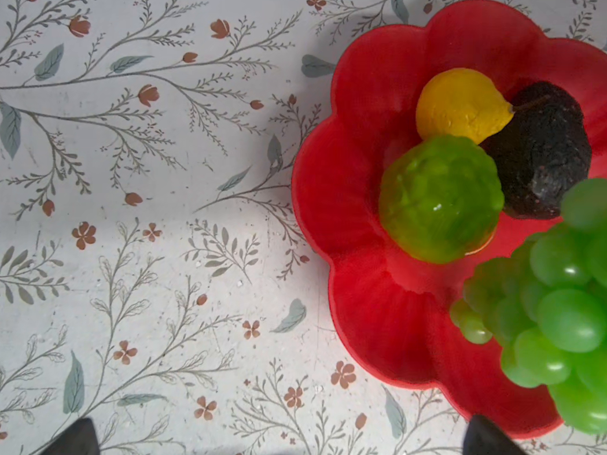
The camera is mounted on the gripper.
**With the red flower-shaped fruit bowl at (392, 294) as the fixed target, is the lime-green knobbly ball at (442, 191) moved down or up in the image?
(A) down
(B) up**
(A)

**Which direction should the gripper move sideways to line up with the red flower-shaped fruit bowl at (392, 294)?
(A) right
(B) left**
(A)

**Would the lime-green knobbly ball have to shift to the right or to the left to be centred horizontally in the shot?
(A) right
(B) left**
(B)

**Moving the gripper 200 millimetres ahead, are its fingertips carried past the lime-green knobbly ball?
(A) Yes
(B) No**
(A)

